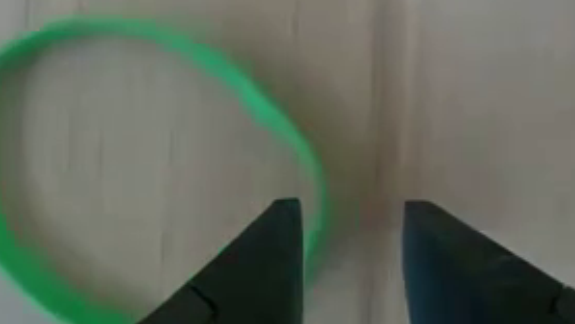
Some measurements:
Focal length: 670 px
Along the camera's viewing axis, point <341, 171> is 11.3 centimeters out.
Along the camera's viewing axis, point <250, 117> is 11.0 centimeters out.
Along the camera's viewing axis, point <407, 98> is 11.0 centimeters out.
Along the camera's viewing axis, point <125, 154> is 11.2 centimeters out.
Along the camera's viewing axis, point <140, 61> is 10.8 centimeters out.
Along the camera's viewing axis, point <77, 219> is 11.4 centimeters out.
